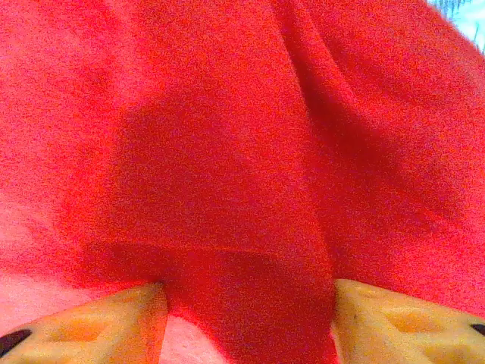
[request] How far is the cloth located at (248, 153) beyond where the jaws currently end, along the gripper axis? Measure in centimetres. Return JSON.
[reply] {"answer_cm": 1.0}
